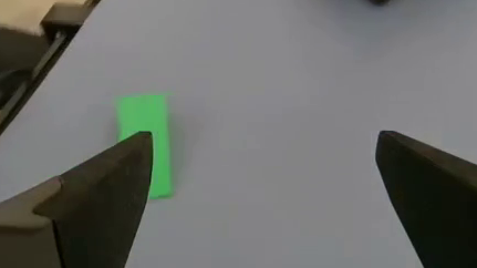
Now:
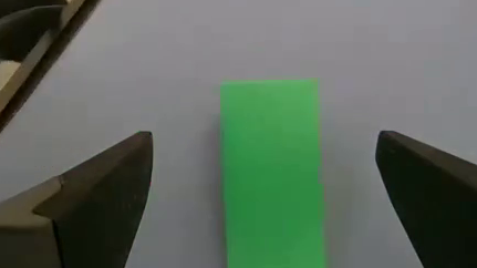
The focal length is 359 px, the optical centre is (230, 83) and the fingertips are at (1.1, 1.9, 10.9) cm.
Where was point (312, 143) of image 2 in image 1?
[161, 124]
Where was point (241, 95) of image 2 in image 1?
[126, 104]
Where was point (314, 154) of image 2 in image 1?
[162, 129]
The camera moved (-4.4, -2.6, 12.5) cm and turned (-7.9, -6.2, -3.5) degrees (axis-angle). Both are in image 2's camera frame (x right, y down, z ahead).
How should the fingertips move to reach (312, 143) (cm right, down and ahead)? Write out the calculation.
Match in image 1: (161, 124)
Lens distortion: small
Corrected for the turn = (161, 124) rotated by (7.9, 6.2, 3.5) degrees = (200, 71)
Parallax in x = 200 - 312 = -112 px
Pixels from centre = 200 - 230 = -30 px
Depth = (focal length × move right - pixels from centre × move ahead) / parallax = (359 × (-4.4) - (-30) × 12.5) / (-112) = (-1579.6 - (-375)) / (-112) = -1204.6 / (-112) = 10.8 cm
Right of the camera = (x - centre x) × depth / focal length = (312 - 230) × 10.8 / 359 = 2.5 cm
Down from the camera = (y - centre y) × depth / focal length = (143 - 83) × 10.8 / 359 = 1.8 cm
From the fingertips = (right, down, depth) - fingertips = (2.5, 1.8, 10.8) - (1.1, 1.9, 10.9) = (1.4, -0.1, -0.1) cm
If I closed now, would that point be between the fingertips? yes
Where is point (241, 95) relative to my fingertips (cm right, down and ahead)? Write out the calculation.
Match in image 1: (126, 104)
Lens distortion: small
Corrected for the turn = (126, 104) rotated by (7.9, 6.2, 3.5) degrees = (167, 49)
Parallax in x = 167 - 241 = -74 px
Pixels from centre = 167 - 230 = -63 px
Depth = (focal length × move right - pixels from centre × move ahead) / parallax = (359 × (-4.4) - (-63) × 12.5) / (-74) = (-1579.6 - (-787.5)) / (-74) = -792.1 / (-74) = 10.7 cm
Right of the camera = (x - centre x) × depth / focal length = (241 - 230) × 10.7 / 359 = 0.3 cm
Down from the camera = (y - centre y) × depth / focal length = (95 - 83) × 10.7 / 359 = 0.4 cm
From the fingertips = (right, down, depth) - fingertips = (0.3, 0.4, 10.7) - (1.1, 1.9, 10.9) = (-0.8, -1.5, -0.2) cm
If I closed now, would that point be between the fingertips? maybe
